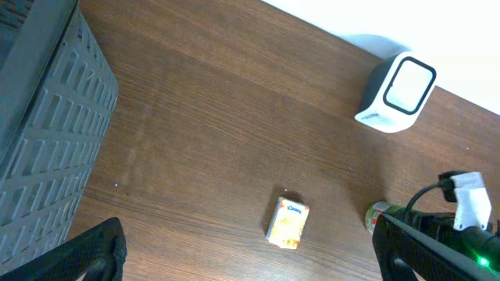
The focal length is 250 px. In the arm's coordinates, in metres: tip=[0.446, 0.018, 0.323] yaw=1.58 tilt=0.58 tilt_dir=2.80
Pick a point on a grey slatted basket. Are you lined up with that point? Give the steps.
Grey slatted basket: pixel (47, 133)
Going straight down, the gripper lands at: (205, 177)
Offset right in the picture ≈ -0.132 m
Offset up in the picture ≈ 0.046 m
Picture right, in the arm's axes = (cos(yaw), sin(yaw)) = (cos(1.58), sin(1.58)) = (-0.009, 1.000)
Picture up, in the arm's axes = (-sin(yaw), cos(yaw)) = (-1.000, -0.009)
Move = offset right · picture right + offset up · picture up = -0.132 · (-0.009, 1.000) + 0.046 · (-1.000, -0.009) = (-0.045, -0.132) m
New position = tip + move = (0.446, 0.018) + (-0.045, -0.132) = (0.401, -0.114) m
Distance to move = √((-0.045)² + (-0.132)²) = 0.139 m
Lined up (within 0.02 m)? 0.139 ≥ 0.02, so no
